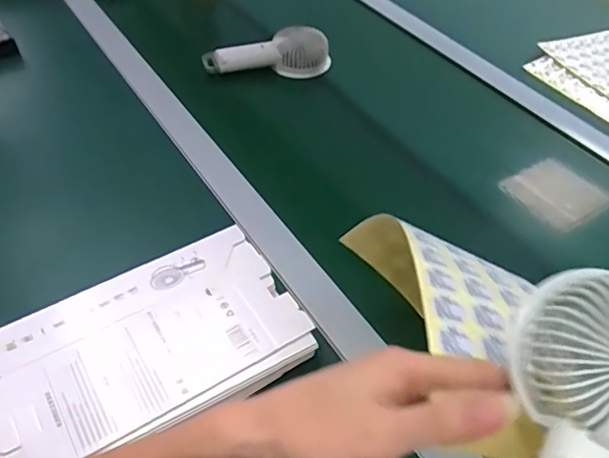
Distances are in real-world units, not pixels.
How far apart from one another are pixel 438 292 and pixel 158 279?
0.847 feet

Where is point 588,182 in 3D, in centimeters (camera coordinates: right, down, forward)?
(41.5, -6.8, 79.0)

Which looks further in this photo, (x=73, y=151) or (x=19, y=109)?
(x=73, y=151)

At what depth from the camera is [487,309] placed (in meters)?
0.334

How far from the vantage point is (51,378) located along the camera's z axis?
1.392 ft

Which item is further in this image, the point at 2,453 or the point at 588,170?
the point at 588,170

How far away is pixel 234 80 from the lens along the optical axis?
0.753 meters

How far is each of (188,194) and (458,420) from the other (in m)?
1.191

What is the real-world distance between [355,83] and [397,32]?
3.53 inches

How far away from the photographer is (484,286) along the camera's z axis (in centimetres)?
35.7

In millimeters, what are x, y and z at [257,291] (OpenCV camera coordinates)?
(-42, 55, 475)

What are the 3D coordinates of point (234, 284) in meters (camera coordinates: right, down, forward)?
(-0.061, 0.049, 0.478)

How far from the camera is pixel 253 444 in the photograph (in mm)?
267

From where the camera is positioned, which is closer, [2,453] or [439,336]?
[439,336]

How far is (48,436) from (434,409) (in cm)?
29.6

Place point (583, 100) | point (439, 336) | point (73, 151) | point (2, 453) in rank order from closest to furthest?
point (439, 336) < point (2, 453) < point (583, 100) < point (73, 151)

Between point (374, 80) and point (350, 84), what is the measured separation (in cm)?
3.6

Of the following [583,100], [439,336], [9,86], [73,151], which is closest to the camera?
[439,336]

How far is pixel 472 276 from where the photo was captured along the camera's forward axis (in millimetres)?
364

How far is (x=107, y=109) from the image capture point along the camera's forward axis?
1056 mm

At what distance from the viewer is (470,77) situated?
2.553ft

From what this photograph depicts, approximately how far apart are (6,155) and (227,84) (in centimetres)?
48.8

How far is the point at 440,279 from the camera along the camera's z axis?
346 mm
